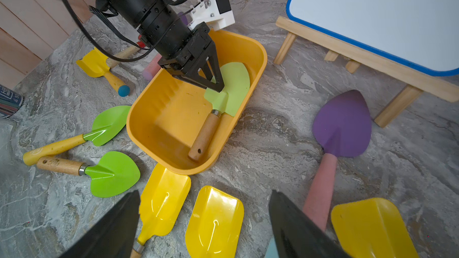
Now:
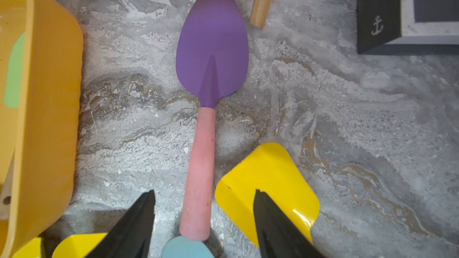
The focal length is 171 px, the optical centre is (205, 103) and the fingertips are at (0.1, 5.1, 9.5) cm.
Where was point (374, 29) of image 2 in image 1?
out of view
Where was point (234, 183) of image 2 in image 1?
[345, 216]
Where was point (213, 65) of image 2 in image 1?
[339, 134]
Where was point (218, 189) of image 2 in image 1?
[333, 212]
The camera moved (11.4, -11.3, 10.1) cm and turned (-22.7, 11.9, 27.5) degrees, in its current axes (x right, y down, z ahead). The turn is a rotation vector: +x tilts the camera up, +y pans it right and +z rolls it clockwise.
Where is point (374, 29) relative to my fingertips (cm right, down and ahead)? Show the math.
Match in image 1: out of view, so can't triangulate
Depth by eye ≈ 14.4 cm
Right of the camera ≈ 14.3 cm
Down from the camera ≈ -5.9 cm
From the fingertips = (right, down, depth) − fingertips = (14.3, -5.9, 14.4) − (0.1, 5.1, 9.5) = (14.2, -11.0, 4.9) cm
Between the fingers? no
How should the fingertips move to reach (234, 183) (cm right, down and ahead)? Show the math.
Match in image 1: (345, 216)
Lens distortion: small
Without the rotation = (345, 216) rotated by (22.7, -11.9, -27.5) degrees = (299, 78)
Parallax in y = 78 − 183 = -105 px
Pixels from centre = 78 − 103 = -25 px
Depth = (focal length × move down − pixels from centre × move ahead) / parallax = (171 × (-11.3) − (-25) × 10.1) / (-105) = (-1932.3 − (-252.5)) / (-105) = -1679.8 / (-105) = 16.0 cm
Right of the camera ≈ 2.7 cm
Down from the camera ≈ 7.0 cm
From the fingertips = (right, down, depth) − fingertips = (2.7, 7.0, 16.0) − (0.1, 5.1, 9.5) = (2.6, 1.9, 6.5) cm
Between the fingers? no
